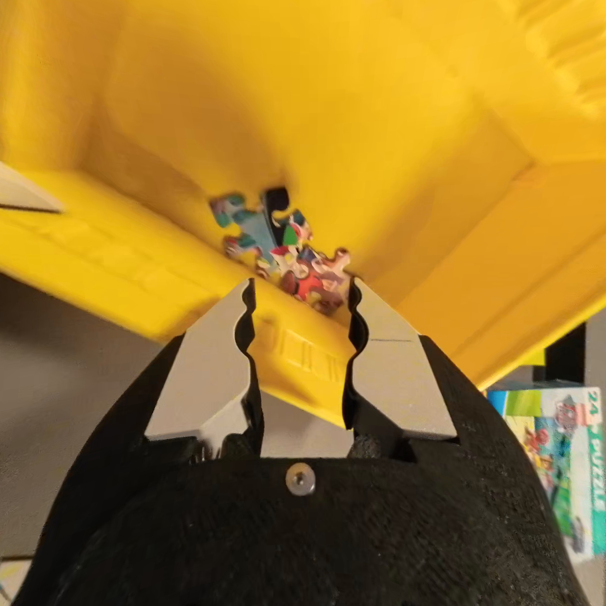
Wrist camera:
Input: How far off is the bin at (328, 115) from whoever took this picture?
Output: Approximately 15.8 centimetres
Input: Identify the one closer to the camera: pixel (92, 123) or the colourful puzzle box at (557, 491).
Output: Pixel (92, 123)
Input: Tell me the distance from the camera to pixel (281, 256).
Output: Approximately 20.0 centimetres
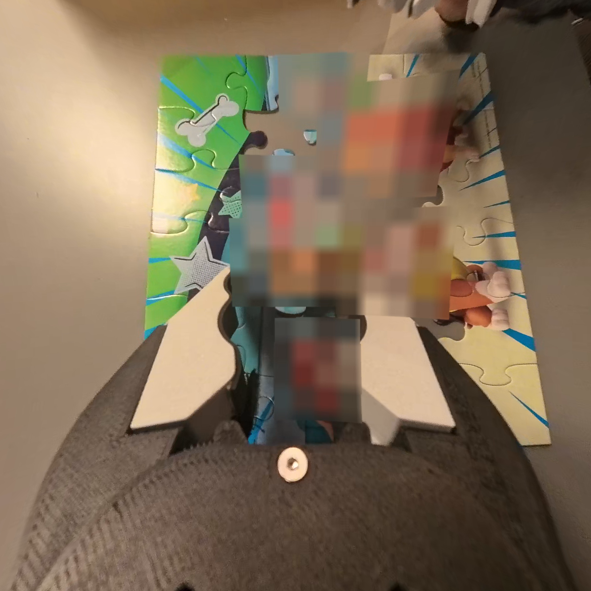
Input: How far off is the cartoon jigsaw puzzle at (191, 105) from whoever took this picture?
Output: Approximately 17.1 centimetres
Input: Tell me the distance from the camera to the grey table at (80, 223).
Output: Approximately 15.7 centimetres
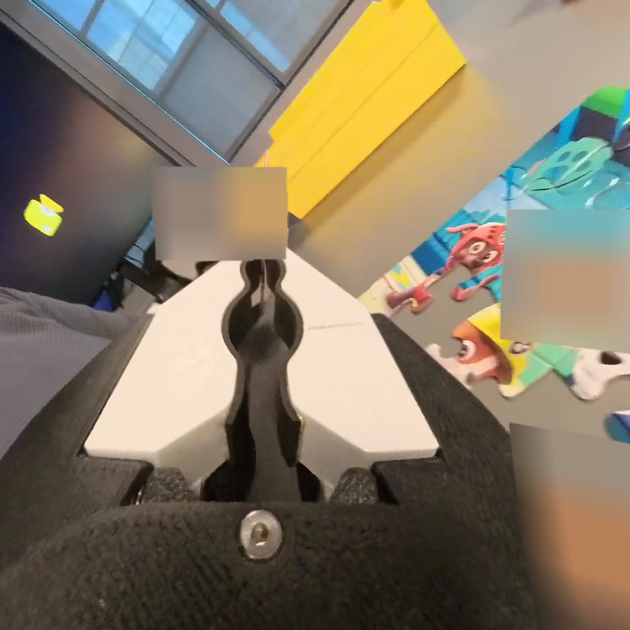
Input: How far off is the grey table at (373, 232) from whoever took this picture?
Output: Approximately 33.9 centimetres
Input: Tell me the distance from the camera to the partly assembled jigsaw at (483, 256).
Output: Approximately 22.0 centimetres
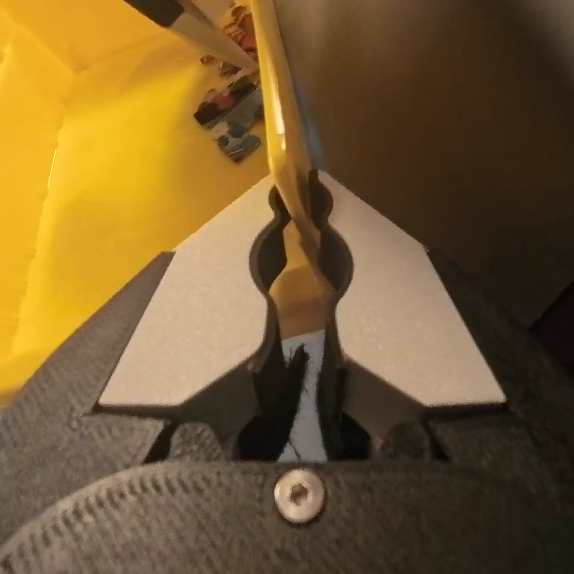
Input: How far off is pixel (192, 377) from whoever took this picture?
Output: Approximately 7.2 centimetres
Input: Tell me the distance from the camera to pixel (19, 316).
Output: Approximately 24.4 centimetres
